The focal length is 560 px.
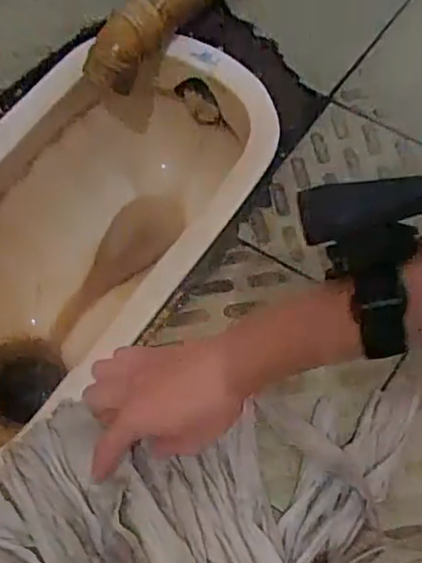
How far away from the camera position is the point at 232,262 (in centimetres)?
52.8

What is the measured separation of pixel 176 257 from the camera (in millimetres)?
540

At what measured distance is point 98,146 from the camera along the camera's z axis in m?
0.70

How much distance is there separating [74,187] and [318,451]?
45.1cm

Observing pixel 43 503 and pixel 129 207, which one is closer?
pixel 43 503

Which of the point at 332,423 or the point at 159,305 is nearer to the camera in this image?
the point at 332,423

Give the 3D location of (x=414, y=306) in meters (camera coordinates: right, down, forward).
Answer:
(0.106, 0.015, 0.302)

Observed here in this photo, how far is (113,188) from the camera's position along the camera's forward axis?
74.5 cm

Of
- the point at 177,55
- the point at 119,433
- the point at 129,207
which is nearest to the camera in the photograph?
the point at 119,433

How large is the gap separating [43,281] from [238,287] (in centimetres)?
30.3

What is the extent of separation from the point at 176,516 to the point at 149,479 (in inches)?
1.36

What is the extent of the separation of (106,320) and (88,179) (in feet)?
0.59

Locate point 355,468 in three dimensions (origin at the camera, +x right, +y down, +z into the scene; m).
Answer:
(0.110, 0.143, 0.413)

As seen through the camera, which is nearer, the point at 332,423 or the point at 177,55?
the point at 332,423

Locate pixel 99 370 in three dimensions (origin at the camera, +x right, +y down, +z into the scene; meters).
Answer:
(-0.081, 0.065, 0.393)

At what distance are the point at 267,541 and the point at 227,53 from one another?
502 millimetres

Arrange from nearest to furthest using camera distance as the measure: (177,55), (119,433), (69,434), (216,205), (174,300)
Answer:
(119,433) → (69,434) → (174,300) → (216,205) → (177,55)

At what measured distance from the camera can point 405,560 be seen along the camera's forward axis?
394 millimetres

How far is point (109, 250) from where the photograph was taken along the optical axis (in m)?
0.73

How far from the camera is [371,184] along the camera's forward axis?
303mm

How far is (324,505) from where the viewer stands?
0.40m

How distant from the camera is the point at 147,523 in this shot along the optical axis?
0.38 meters

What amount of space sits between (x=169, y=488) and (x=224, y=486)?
0.145 ft
